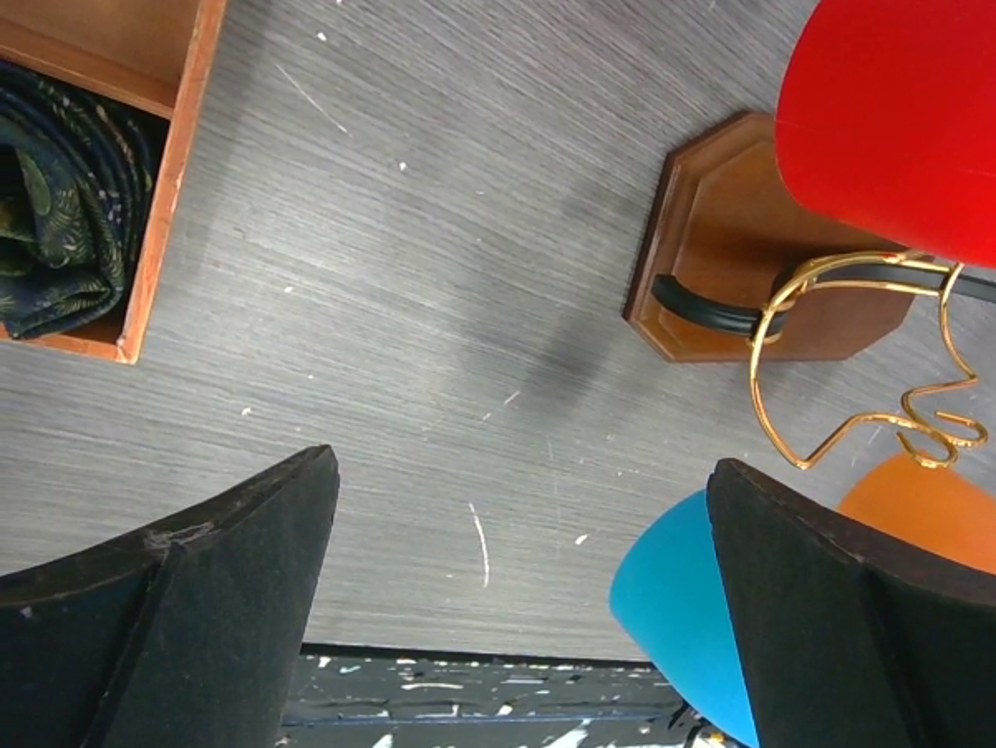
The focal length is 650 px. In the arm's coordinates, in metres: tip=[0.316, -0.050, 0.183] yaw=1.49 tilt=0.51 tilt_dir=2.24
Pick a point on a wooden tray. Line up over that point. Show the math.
Wooden tray: at (138, 47)
Where the gripper would land: (378, 237)
Gap right in the picture ≈ -0.075 m
Gap up in the picture ≈ 0.076 m
Picture right, in the arm's axes = (cos(yaw), sin(yaw)) = (cos(1.49), sin(1.49)) = (0.081, 0.997)
Picture up, in the arm's axes = (-sin(yaw), cos(yaw)) = (-0.997, 0.081)
Move = gap right · picture right + gap up · picture up = -0.075 · (0.081, 0.997) + 0.076 · (-0.997, 0.081) = (-0.082, -0.069) m
New position = tip + move = (0.316, -0.050) + (-0.082, -0.069) = (0.234, -0.119) m
Distance to move = √((-0.082)² + (-0.069)²) = 0.107 m
Lined up before moving (within 0.02 m)? 0.107 ≥ 0.02, so no
